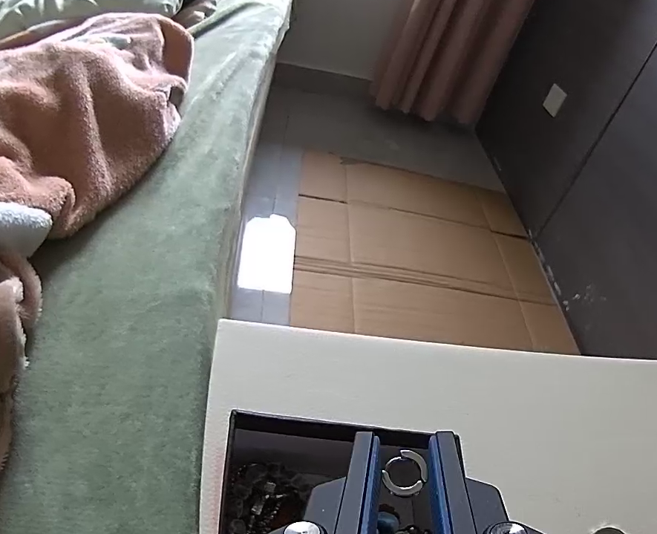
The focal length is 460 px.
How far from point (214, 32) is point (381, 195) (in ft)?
2.246

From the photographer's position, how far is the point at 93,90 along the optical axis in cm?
33.6

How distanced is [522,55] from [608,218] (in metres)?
0.822

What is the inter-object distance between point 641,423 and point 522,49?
5.032 ft

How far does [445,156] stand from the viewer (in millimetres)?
1516

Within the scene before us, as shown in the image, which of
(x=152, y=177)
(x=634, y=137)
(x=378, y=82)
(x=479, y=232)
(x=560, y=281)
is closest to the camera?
(x=152, y=177)

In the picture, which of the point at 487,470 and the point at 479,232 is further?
the point at 479,232

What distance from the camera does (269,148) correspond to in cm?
130.6

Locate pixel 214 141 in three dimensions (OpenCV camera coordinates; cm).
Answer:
(-11.9, -13.0, 45.0)

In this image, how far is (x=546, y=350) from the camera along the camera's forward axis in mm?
949

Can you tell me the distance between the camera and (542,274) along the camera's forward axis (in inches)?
45.66

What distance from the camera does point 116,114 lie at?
34.7 cm

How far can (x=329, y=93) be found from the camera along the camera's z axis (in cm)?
165.9

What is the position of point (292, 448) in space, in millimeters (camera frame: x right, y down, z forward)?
(-18, 80, 192)

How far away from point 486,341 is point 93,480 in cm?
87.7

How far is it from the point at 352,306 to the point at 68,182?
69.6 cm

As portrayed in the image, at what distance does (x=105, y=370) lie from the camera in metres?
0.240

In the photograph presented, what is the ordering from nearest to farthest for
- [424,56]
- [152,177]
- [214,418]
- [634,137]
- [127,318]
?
[214,418] → [127,318] → [152,177] → [634,137] → [424,56]

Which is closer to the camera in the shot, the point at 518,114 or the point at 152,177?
the point at 152,177

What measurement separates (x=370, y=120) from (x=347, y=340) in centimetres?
140.7

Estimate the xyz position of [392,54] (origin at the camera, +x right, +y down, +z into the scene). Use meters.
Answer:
(0.190, -0.727, 1.428)

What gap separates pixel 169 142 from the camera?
41.5 cm

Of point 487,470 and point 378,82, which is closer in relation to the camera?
point 487,470
